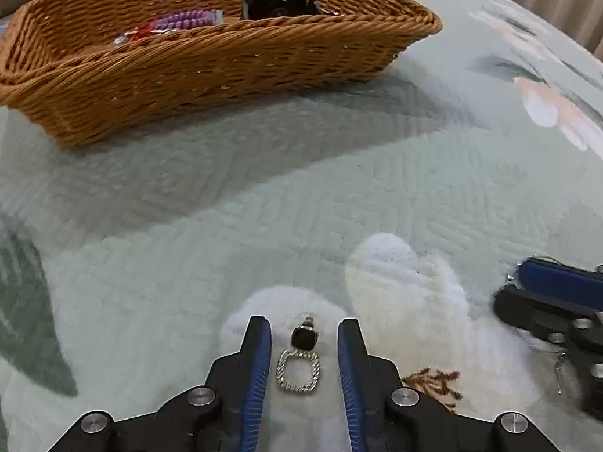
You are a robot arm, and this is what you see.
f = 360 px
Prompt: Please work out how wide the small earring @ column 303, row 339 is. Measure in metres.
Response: 0.013 metres

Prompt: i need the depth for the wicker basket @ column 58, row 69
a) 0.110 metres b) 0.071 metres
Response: a

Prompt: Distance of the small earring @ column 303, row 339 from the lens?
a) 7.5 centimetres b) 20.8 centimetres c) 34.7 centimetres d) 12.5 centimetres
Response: d

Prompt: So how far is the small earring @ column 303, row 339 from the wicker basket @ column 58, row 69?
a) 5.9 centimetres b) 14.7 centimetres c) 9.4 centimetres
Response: b

